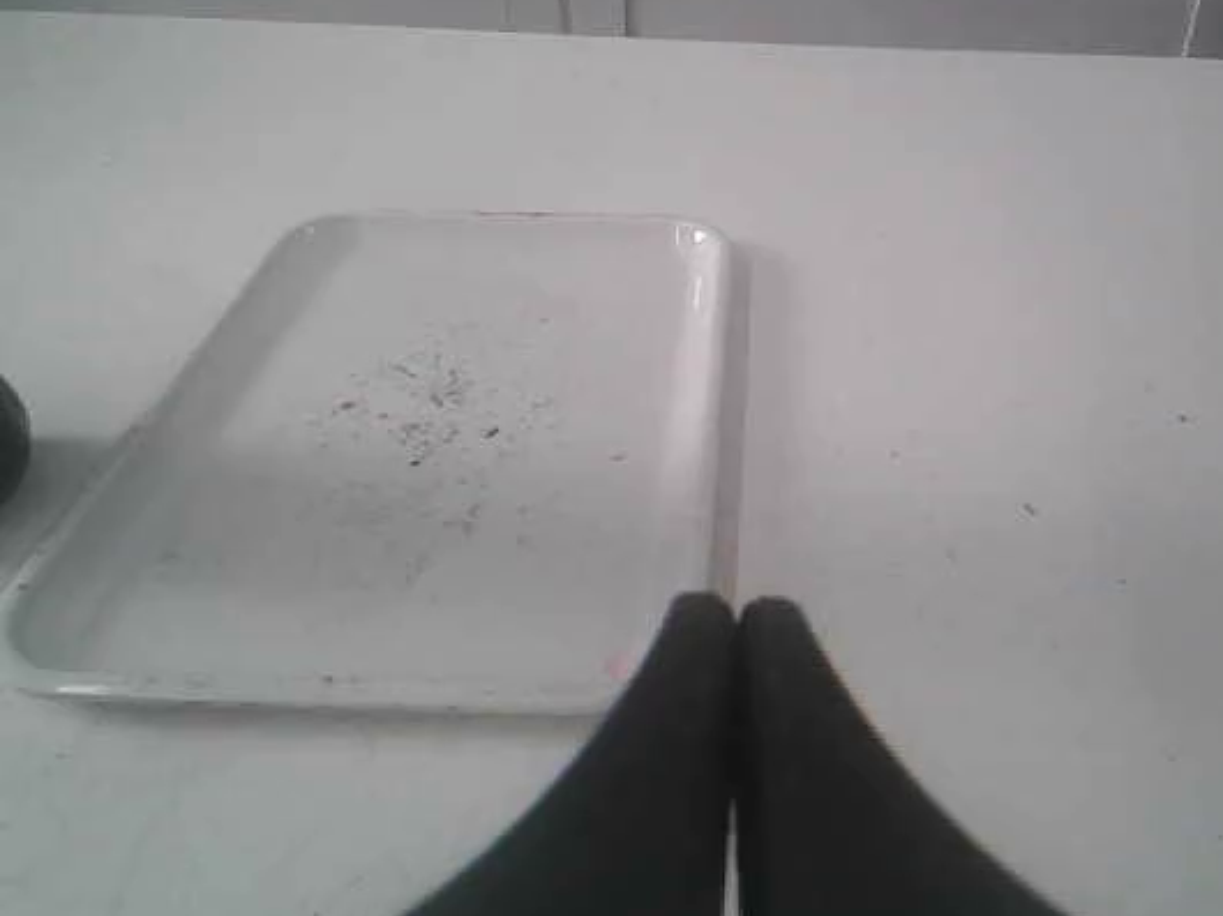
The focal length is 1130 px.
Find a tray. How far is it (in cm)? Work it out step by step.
Pixel: (704, 407)
Endpoints: (117, 456), (731, 469)
Apparent size = √((731 − 117)² + (469 − 456)²) = 614 px
Real size ≈ 20.1 cm
Depth = focal length × real size / apparent size = 1130 × 20.1 / 614 = 37.0 cm
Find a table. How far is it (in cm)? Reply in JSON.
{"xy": [1108, 338], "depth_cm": 44.6}
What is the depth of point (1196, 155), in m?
0.582
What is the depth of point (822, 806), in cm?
7.8
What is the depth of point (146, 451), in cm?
38.1
